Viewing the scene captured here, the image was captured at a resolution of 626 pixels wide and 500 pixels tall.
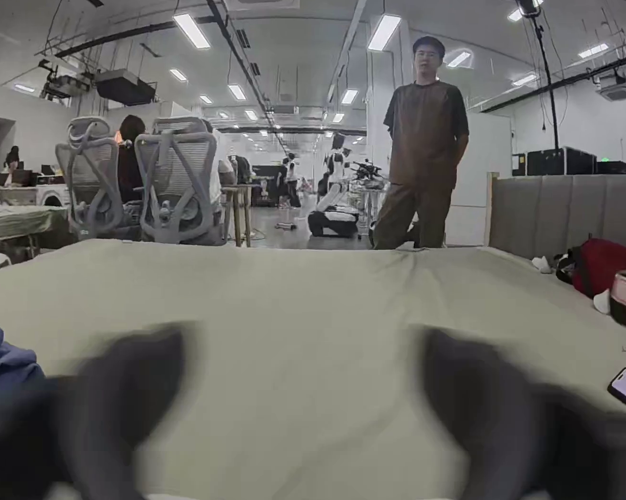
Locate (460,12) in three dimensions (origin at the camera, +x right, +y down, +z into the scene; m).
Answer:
(3.414, -5.086, 3.801)

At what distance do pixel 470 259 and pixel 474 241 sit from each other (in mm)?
2589

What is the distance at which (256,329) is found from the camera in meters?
0.490

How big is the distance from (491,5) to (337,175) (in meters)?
5.306

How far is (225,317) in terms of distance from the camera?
1.722 feet

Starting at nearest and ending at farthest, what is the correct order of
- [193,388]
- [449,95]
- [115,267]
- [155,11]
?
[193,388]
[115,267]
[449,95]
[155,11]

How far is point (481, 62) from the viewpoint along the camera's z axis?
5396 mm

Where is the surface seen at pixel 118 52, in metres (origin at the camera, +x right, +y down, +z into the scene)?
(-5.193, -4.995, 4.543)

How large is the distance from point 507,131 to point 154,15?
693.0cm

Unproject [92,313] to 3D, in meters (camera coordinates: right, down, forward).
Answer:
(-0.452, 0.152, 0.434)

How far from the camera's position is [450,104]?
1200 millimetres

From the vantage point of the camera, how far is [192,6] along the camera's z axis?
3345 mm

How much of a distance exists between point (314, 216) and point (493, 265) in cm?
321.6

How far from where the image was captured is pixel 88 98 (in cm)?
475.5

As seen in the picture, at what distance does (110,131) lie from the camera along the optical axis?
3.840 ft

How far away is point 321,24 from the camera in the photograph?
4.831 m

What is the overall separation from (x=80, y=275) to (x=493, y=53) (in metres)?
9.255

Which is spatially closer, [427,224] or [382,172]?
[427,224]

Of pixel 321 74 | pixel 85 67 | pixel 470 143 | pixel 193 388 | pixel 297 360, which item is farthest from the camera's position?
pixel 321 74

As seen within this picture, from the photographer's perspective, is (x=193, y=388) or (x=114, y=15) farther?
(x=114, y=15)

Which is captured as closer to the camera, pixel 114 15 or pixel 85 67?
pixel 114 15

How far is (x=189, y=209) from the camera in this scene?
1361 mm

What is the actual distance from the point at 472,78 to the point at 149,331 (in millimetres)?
8629
